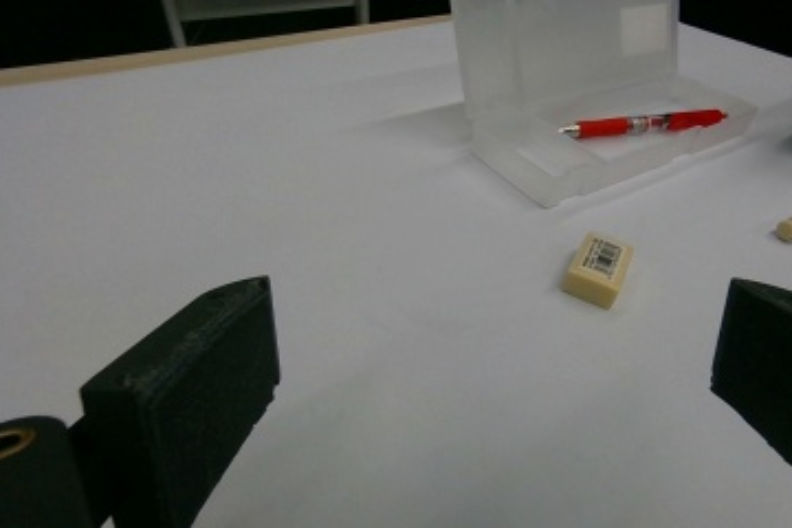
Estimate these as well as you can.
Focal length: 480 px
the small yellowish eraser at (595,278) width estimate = 23 mm
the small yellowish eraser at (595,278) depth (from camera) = 203 mm
